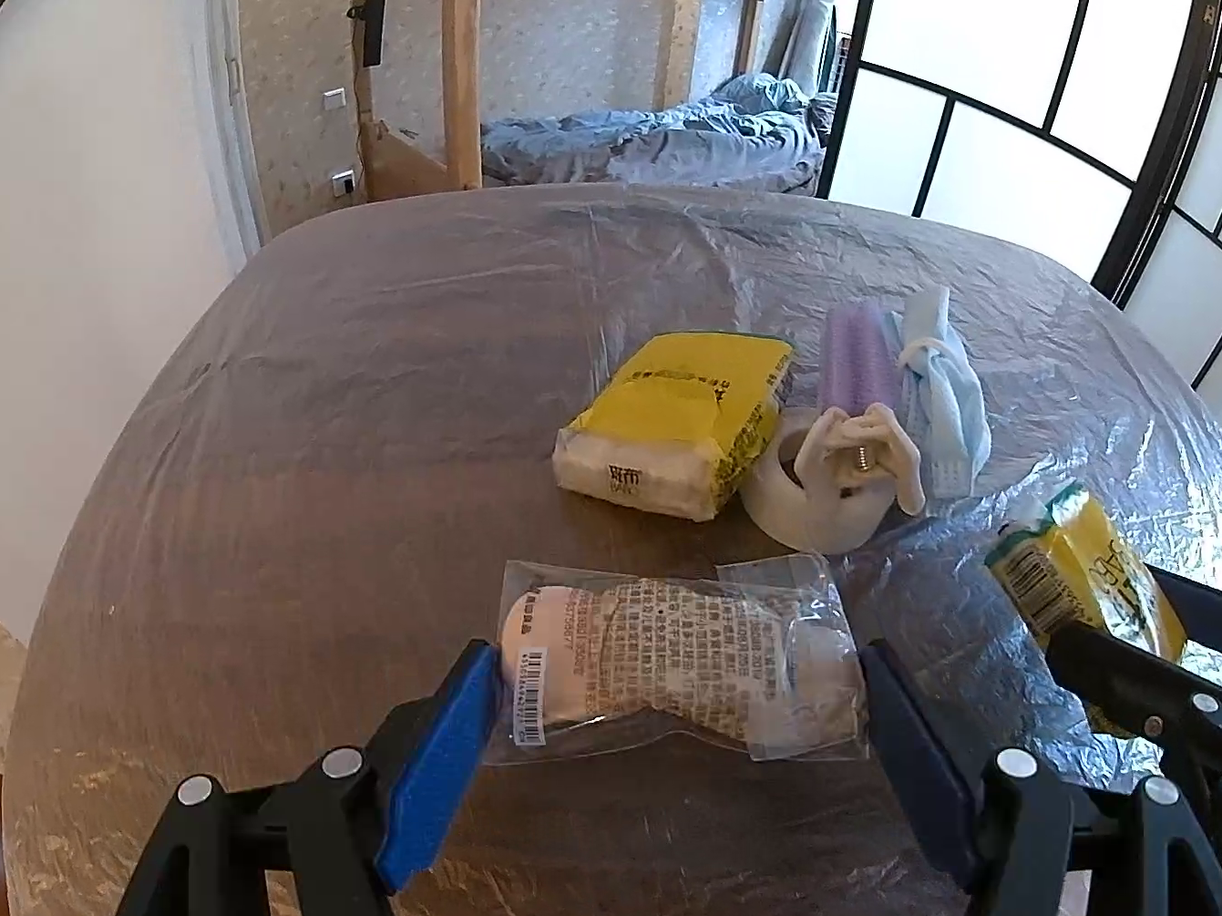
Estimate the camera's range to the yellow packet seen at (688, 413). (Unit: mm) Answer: 162 mm
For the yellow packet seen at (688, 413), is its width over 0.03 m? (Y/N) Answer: Y
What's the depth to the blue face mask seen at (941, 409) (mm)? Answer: 150 mm
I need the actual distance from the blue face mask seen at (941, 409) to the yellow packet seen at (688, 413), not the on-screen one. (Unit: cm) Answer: 8 cm
